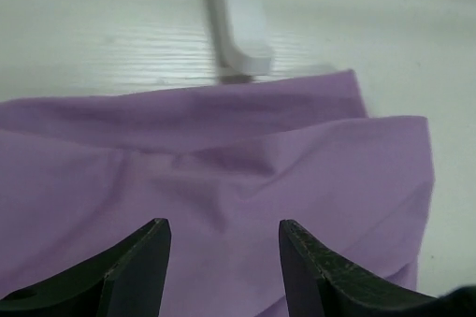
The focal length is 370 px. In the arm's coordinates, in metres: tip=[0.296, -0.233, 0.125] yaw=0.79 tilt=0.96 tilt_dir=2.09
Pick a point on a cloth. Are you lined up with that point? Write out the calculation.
Cloth: pixel (48, 180)
Going straight down, the gripper lands at: (180, 215)
Gap right in the image: about -0.074 m
Gap up in the image: about 0.022 m
Image right, in the arm's axes = (cos(yaw), sin(yaw)) = (cos(0.79), sin(0.79)) = (0.704, 0.710)
Image up, in the arm's axes = (-sin(yaw), cos(yaw)) = (-0.710, 0.704)
Move = gap right * image right + gap up * image up = -0.074 * (0.704, 0.710) + 0.022 * (-0.710, 0.704) = (-0.068, -0.037) m
Target = tip + move = (0.296, -0.233) + (-0.068, -0.037) = (0.228, -0.270) m
Length of the move = sqrt((-0.068)^2 + (-0.037)^2) = 0.077 m
Lined up (within 0.02 m)? 0.077 >= 0.02, so no
